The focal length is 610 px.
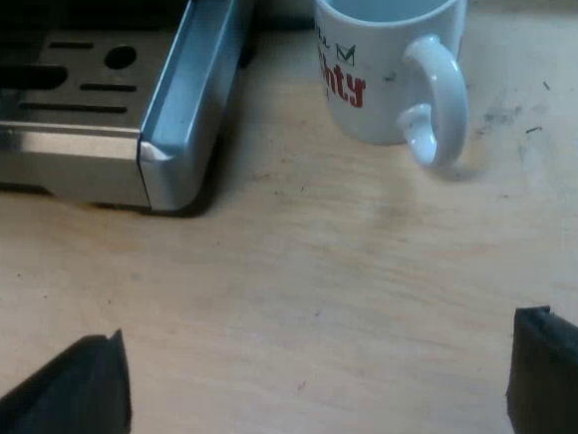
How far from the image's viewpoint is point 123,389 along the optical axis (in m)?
0.100

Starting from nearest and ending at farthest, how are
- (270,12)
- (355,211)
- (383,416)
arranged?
(383,416), (355,211), (270,12)

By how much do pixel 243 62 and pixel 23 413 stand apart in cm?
37.8

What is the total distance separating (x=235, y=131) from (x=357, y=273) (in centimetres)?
13.0

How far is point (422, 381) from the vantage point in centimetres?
29.6

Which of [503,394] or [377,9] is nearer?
[503,394]

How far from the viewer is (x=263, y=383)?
305 millimetres

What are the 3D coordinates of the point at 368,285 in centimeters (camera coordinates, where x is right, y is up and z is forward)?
(4.3, -3.7, 32.7)

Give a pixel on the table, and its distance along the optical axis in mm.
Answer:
(304, 280), 334 mm

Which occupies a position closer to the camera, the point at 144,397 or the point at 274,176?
the point at 144,397

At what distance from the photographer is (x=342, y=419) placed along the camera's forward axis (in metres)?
0.291

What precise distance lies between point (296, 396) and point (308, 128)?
0.564 ft

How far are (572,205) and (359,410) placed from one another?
16.5cm

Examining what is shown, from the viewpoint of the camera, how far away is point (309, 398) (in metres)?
0.298

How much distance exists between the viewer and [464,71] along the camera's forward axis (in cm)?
39.9

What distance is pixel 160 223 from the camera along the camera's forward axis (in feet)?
1.201

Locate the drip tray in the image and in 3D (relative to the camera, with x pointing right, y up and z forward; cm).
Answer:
(179, 111), at (-6.0, 5.8, 34.0)

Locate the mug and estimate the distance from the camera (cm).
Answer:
(390,61), 31.4 cm

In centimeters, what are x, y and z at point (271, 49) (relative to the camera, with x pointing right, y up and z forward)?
(-1.2, 11.7, 43.1)

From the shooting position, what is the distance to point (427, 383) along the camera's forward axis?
0.968 feet
